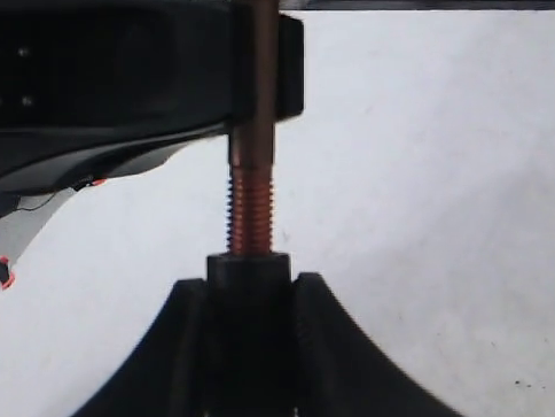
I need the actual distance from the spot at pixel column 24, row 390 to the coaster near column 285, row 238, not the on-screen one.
No coaster in view.
From the camera's viewpoint, is the bolt near column 252, row 83 closer in than the spot at pixel column 415, row 86?
Yes.
